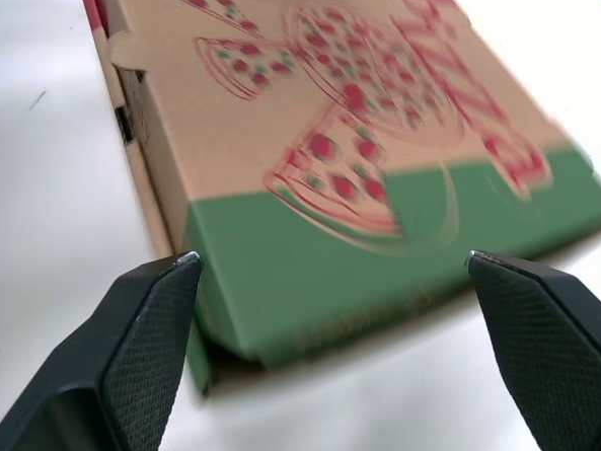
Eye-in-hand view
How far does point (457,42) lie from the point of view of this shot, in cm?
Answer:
21.8 cm
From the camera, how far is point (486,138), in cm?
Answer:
17.8 cm
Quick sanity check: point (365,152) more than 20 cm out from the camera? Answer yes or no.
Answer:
no
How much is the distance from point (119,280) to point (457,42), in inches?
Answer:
8.6 in
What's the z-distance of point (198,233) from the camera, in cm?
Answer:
11.1 cm
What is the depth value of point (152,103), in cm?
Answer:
13.1 cm
